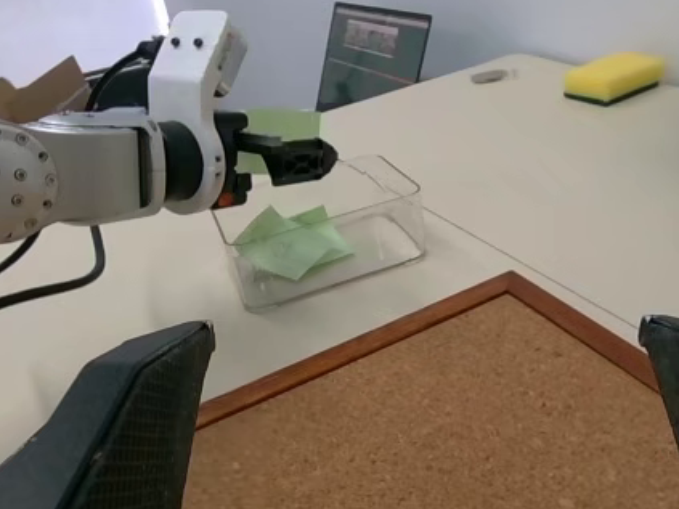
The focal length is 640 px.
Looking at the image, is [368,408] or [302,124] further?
[302,124]

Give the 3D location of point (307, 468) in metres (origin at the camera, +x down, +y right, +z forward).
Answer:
(0.105, -0.016, 0.303)

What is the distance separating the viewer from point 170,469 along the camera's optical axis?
0.258 ft

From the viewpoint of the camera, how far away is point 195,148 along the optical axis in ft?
1.267

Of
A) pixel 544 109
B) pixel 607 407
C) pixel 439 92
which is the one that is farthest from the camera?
pixel 439 92

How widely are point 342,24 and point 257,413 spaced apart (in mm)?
1035

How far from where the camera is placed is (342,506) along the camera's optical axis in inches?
10.96

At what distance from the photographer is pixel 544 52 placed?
35.51 inches

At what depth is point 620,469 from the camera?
0.270 m

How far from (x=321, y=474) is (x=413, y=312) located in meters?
0.151

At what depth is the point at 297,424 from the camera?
33.1 cm

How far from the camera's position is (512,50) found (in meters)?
0.961

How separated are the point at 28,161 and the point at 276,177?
17.2cm

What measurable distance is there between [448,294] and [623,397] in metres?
0.147

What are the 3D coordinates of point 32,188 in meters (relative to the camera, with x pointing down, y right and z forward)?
(-0.032, -0.151, 0.314)

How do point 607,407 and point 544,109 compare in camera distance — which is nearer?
point 607,407

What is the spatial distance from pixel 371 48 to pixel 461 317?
2.825ft

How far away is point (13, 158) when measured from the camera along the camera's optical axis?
0.304 meters

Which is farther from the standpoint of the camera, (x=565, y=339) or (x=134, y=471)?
(x=565, y=339)

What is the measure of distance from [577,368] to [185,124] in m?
0.271

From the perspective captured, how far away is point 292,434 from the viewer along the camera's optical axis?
1.067 ft

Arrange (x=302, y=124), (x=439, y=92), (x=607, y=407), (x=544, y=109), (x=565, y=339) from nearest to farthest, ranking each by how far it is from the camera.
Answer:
(x=607, y=407), (x=565, y=339), (x=302, y=124), (x=544, y=109), (x=439, y=92)

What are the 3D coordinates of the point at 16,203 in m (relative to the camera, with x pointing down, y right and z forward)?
(-0.025, -0.158, 0.312)
